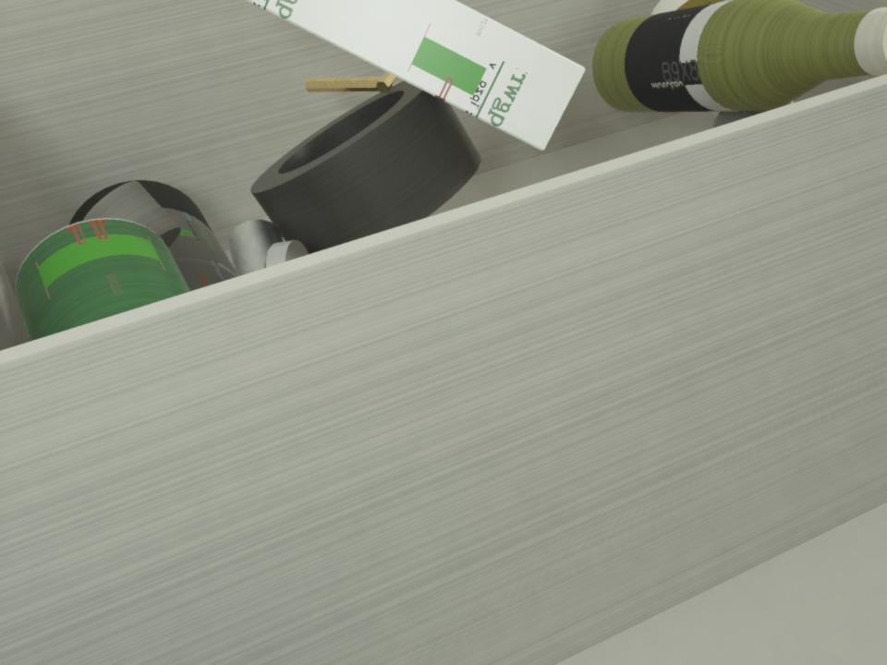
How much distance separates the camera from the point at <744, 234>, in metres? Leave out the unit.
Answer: 0.309
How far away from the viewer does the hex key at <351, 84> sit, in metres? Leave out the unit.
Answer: 0.519
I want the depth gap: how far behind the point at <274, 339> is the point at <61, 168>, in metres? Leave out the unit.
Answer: 0.347
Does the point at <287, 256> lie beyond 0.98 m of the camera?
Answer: no
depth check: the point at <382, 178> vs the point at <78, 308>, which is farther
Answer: point at <382, 178>
